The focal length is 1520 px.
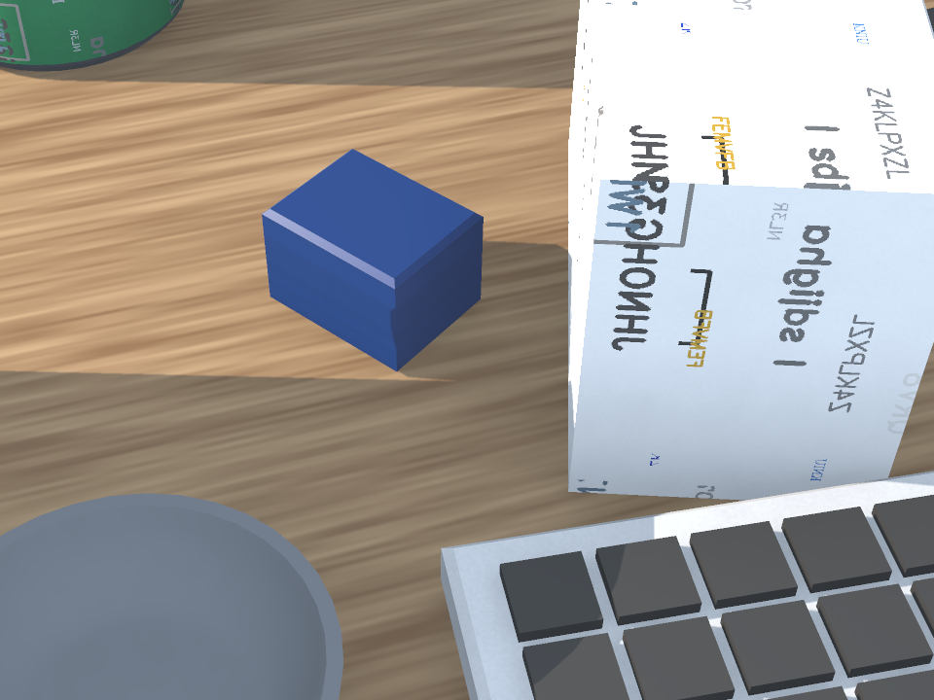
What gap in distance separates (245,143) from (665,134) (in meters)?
0.166

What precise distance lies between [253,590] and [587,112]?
11.9 cm

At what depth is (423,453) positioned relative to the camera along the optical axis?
0.330 meters

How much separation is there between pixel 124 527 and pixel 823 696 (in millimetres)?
135

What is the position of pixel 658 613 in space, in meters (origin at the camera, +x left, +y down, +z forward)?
(-0.036, 0.049, 0.283)

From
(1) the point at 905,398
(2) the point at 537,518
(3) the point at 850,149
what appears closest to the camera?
(3) the point at 850,149

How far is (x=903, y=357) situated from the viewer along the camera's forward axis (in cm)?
28.9

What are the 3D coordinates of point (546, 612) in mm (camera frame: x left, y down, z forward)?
(-15, 49, 281)

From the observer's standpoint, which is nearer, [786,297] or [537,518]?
[786,297]

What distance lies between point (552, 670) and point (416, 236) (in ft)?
0.355

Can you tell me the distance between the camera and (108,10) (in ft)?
1.364

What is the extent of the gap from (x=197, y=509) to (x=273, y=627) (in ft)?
0.089

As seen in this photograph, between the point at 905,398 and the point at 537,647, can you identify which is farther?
the point at 905,398

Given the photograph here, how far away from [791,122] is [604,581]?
0.302 feet

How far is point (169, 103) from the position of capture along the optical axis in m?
0.417

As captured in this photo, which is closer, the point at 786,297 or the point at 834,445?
the point at 786,297

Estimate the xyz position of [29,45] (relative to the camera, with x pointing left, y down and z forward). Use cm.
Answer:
(12.0, -8.3, 41.6)

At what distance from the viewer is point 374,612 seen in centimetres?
30.1

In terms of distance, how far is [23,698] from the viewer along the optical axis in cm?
28.1

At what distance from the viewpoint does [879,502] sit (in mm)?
305

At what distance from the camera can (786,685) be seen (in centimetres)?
27.3

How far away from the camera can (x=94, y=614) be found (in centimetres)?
29.4

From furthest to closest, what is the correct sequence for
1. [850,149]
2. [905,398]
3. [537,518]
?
[537,518] > [905,398] > [850,149]
